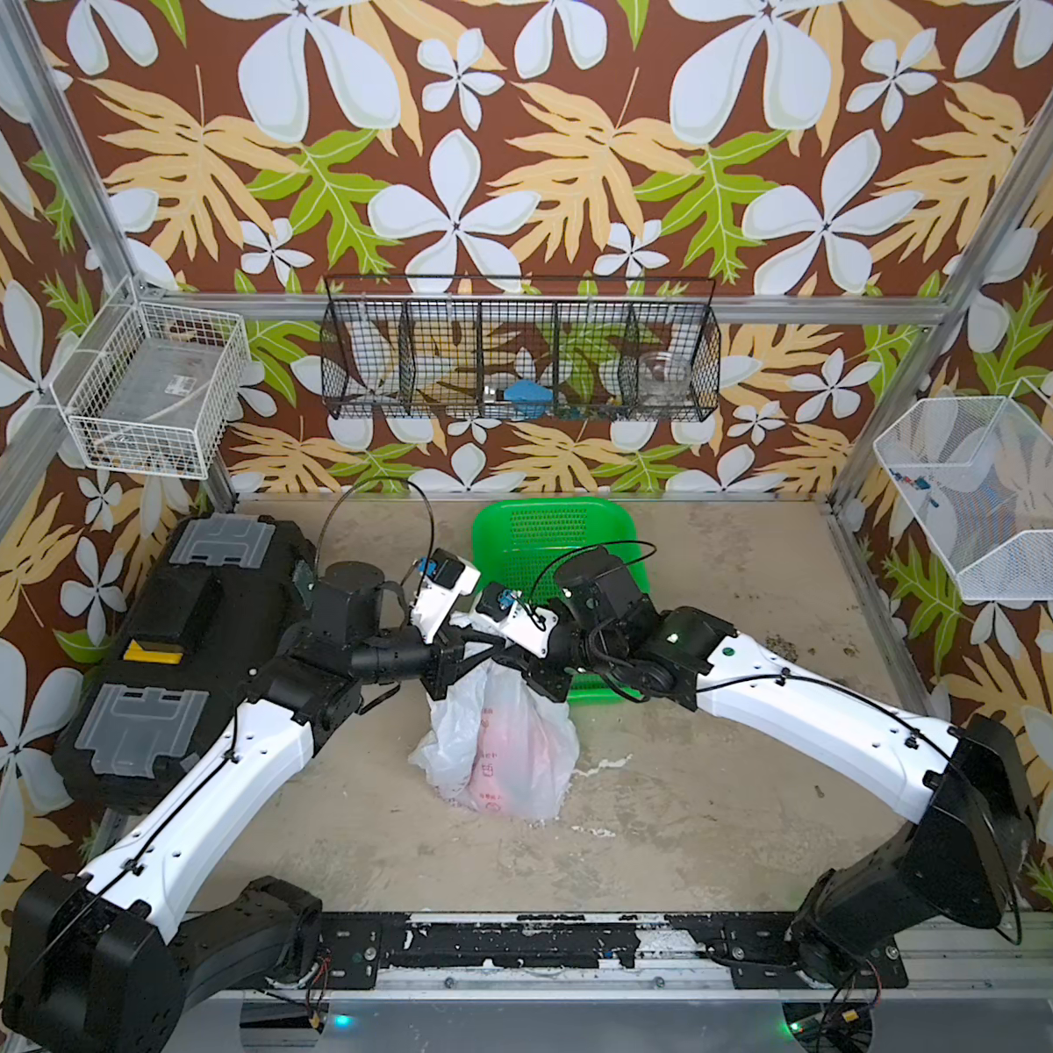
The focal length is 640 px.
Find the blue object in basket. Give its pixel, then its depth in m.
(529, 397), 0.966 m
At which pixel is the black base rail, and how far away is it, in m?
(349, 950), 0.757 m
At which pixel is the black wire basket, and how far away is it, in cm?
(459, 348), 99.9 cm
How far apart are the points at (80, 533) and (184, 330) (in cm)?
33.2
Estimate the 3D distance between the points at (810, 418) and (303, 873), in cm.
107.6
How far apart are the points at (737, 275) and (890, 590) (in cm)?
60.6
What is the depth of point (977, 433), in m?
0.909
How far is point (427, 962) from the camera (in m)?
0.756
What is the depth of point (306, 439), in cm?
117.5
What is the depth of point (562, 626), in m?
0.689
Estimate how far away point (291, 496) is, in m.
1.268
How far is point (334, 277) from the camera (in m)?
0.930
